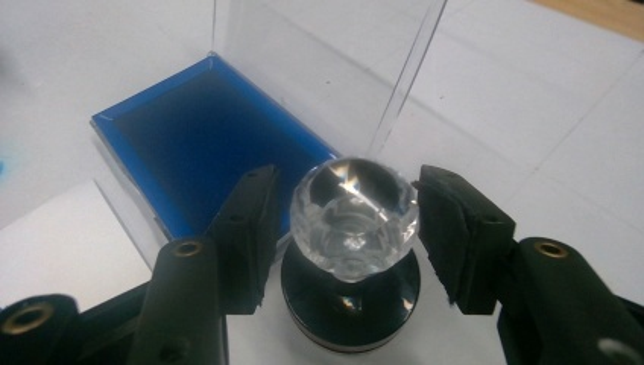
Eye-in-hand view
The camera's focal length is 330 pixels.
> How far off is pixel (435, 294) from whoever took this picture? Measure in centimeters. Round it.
14
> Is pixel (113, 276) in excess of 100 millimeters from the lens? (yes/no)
yes
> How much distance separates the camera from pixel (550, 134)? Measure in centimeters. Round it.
19
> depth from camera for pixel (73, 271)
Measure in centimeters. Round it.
15
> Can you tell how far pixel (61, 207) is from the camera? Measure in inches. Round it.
7
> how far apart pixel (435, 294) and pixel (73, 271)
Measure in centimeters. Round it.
17
